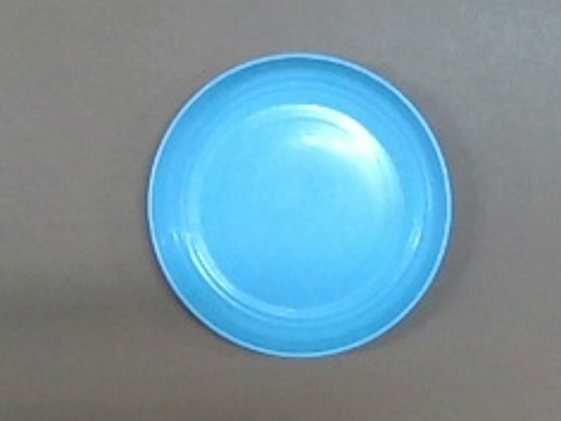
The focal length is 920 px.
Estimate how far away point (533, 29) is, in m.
0.59
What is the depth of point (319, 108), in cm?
60.2
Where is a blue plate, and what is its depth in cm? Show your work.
Position in the image: (298, 189)
Edges: (193, 99), (406, 312)
Span in the image = √((406 - 193)² + (312 - 99)²) = 301 px
Physical span ≈ 19.6 cm
Distance from the camera = focal length · physical span / span in the image = 920 · 19.6 / 301 = 59.9 cm
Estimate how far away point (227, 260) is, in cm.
62.4
